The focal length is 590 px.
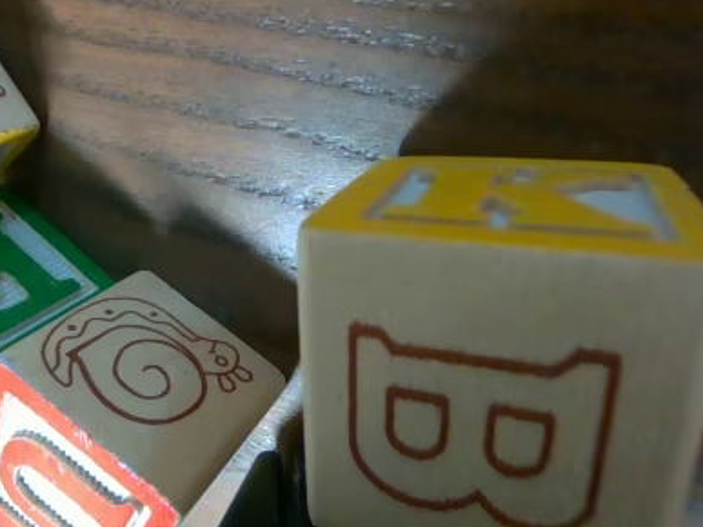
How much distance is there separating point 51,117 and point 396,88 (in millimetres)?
53

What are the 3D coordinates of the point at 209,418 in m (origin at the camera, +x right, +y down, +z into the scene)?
(-0.019, 0.021, 0.076)

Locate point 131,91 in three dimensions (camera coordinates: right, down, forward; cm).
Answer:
(-3.0, -2.4, 7.9)

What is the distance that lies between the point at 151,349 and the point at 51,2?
0.05 metres

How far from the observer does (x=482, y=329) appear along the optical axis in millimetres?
43

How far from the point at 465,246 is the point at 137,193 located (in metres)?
0.06

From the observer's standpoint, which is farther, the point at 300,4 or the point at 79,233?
the point at 79,233

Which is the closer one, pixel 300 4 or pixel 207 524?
pixel 300 4

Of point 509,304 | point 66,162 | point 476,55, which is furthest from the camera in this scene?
point 66,162

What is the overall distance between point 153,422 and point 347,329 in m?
0.04

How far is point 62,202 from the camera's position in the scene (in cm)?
9.0

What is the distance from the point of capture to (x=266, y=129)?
7.5 cm

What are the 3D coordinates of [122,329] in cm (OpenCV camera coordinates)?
(-3.2, 0.9, 7.9)

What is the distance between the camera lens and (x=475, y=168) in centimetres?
6.3

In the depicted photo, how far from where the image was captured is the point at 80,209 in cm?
8.9

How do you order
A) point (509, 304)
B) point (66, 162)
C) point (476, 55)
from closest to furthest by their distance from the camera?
point (509, 304) → point (476, 55) → point (66, 162)

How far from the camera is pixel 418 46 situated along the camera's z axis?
0.218 feet

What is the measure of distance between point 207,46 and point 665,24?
5.0cm

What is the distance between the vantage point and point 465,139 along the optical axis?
68 millimetres

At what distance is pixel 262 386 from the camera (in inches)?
3.30

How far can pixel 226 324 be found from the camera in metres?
0.09

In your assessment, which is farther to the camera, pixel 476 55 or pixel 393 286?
pixel 476 55
